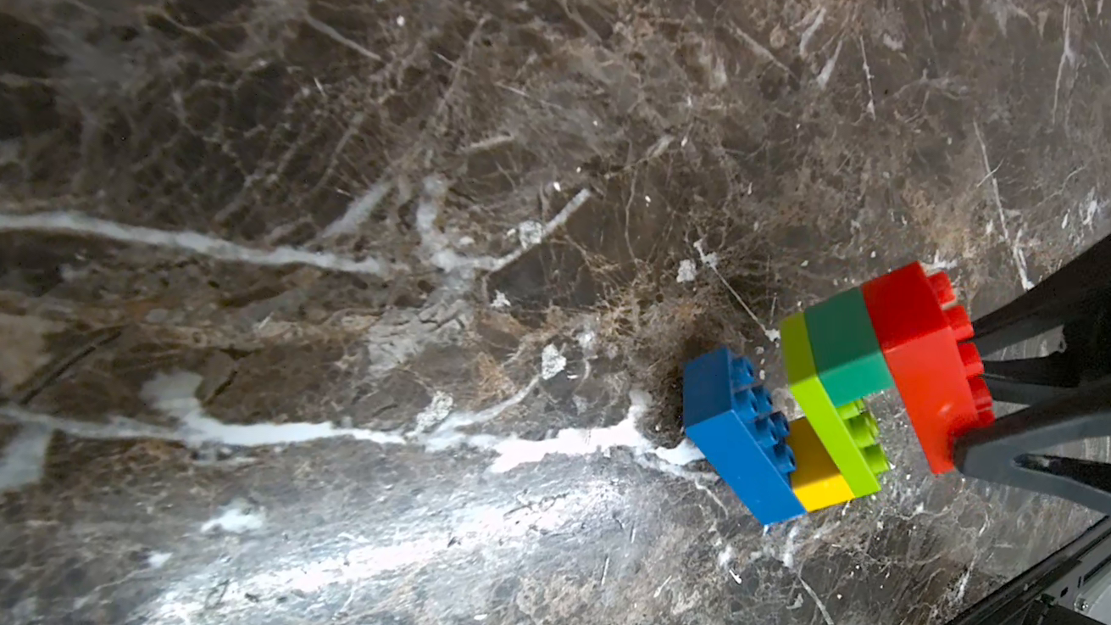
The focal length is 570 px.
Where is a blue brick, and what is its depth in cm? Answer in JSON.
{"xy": [733, 420], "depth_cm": 19.7}
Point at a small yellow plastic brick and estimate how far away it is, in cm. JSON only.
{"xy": [818, 483], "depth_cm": 21.4}
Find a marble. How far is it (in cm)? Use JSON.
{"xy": [326, 162], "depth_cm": 14.5}
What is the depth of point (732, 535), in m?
0.25
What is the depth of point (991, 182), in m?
0.34
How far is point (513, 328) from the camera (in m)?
0.18
